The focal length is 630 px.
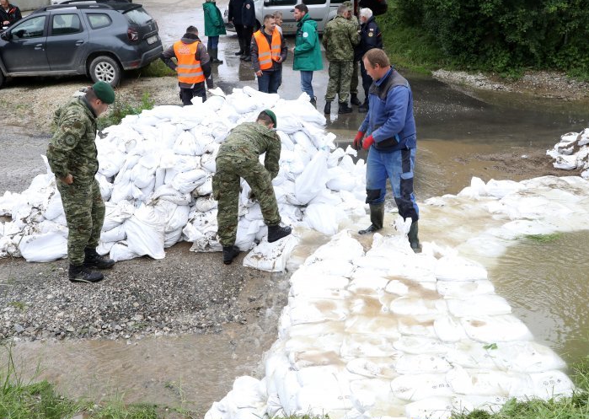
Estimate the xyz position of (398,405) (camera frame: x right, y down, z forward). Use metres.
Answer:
(0.61, 1.14, 3.63)

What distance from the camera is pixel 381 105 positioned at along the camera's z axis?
5.41m

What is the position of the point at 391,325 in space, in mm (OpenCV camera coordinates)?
(681, 817, 4386)

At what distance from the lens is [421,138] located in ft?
30.4

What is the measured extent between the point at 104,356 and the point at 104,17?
8.44m

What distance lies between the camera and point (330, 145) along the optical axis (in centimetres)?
705

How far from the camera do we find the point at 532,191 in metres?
6.87

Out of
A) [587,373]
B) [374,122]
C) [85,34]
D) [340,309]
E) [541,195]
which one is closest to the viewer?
[587,373]

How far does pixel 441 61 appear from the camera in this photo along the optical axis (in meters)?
13.8

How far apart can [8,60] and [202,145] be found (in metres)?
7.14

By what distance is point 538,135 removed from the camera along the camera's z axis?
9517 mm

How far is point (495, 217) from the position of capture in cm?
632

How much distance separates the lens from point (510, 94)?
12127 millimetres

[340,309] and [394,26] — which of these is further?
[394,26]

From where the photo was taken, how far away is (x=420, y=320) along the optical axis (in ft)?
14.5

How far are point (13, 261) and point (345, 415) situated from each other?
384 cm

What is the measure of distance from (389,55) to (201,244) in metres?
10.2

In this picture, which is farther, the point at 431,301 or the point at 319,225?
the point at 319,225

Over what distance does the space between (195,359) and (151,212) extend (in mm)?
1968

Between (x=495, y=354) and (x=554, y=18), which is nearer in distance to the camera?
(x=495, y=354)

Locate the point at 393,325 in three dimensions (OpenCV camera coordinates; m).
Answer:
(0.69, 0.82, 4.39)

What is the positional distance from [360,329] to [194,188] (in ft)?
8.50

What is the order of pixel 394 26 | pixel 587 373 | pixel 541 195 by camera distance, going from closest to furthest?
pixel 587 373
pixel 541 195
pixel 394 26
